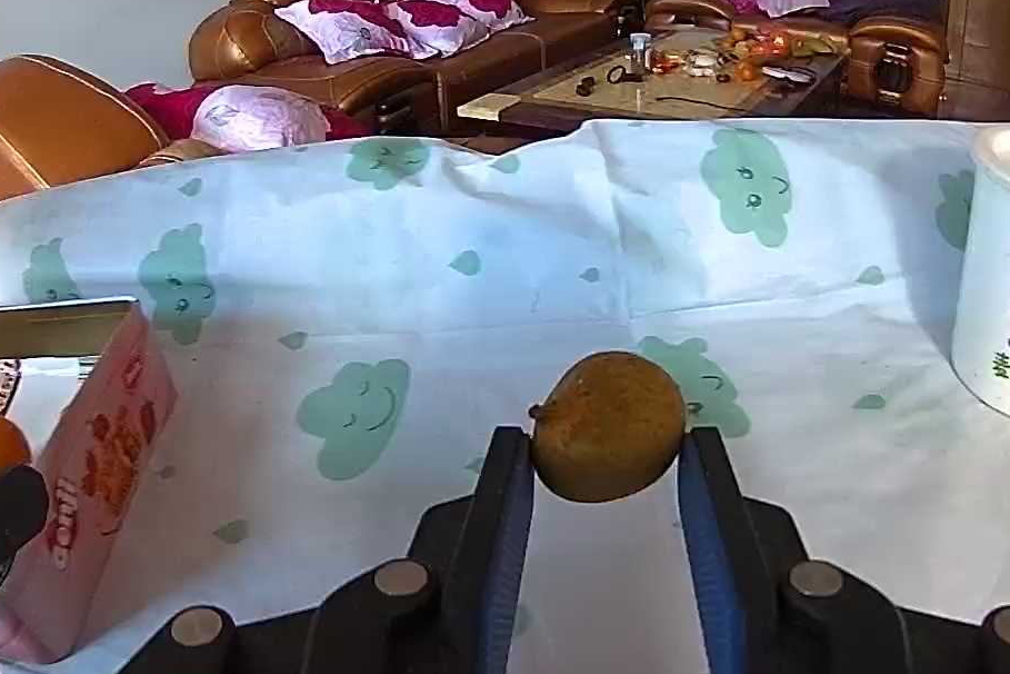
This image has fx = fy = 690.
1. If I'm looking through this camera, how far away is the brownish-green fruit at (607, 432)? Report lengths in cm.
Roughly 11.2 centimetres.
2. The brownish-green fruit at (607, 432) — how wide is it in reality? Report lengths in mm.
26 millimetres
